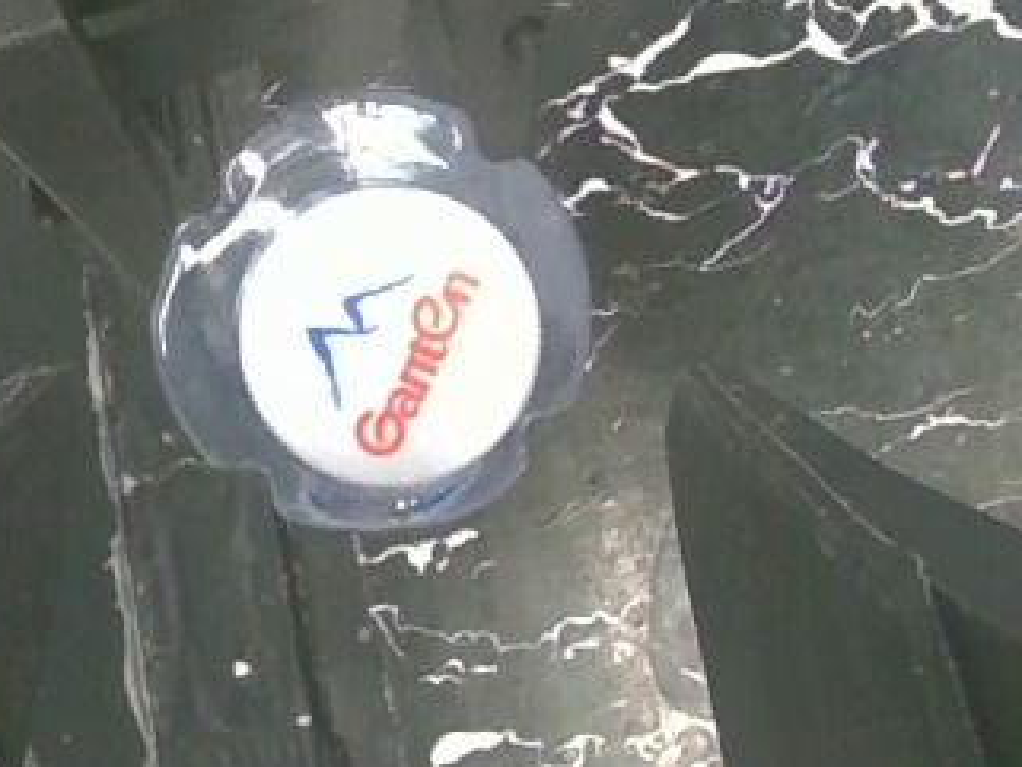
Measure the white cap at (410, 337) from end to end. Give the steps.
Actual size ~ 3.1 cm
Edges: (240, 337), (539, 337)
Size in the image = 539 - 240 = 299 px
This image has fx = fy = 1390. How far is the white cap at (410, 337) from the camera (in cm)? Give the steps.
Distance = focal length * actual size / size in the image = 1390 * 3.1 / 299 = 14.4 cm
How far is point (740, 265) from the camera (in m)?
0.453
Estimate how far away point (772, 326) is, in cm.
44.4
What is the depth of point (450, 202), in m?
0.142
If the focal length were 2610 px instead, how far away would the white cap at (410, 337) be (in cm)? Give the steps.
Distance = focal length * actual size / size in the image = 2610 * 3.1 / 299 = 27.1 cm
